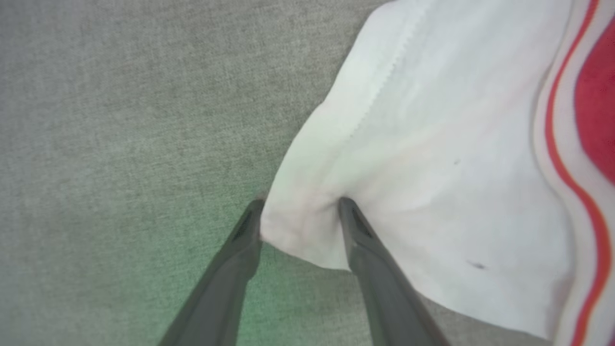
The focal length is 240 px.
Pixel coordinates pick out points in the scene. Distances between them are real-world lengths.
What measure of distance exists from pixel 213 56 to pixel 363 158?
3.15 inches

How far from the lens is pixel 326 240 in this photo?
108 millimetres

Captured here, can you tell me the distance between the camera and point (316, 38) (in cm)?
10.7

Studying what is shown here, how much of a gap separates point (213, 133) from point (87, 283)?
99mm

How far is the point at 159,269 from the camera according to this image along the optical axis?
111mm

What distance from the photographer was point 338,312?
0.11 m

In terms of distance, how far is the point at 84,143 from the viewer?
0.351 feet

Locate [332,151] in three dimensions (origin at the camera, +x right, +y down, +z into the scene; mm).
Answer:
(12, -6, 105)

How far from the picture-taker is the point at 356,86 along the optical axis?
104 mm

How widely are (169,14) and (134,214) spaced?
0.302ft

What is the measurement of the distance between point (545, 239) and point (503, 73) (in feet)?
0.25

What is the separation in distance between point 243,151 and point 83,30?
0.09 metres

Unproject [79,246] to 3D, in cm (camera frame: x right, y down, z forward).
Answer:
(-11.0, 3.9, 11.0)

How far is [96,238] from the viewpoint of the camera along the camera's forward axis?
4.33 inches

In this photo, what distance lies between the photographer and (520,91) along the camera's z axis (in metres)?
0.10

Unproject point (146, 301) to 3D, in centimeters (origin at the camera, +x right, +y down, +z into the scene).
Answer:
(-7.8, 6.6, 11.2)

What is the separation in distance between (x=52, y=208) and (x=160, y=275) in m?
0.06

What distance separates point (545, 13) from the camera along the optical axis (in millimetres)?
98
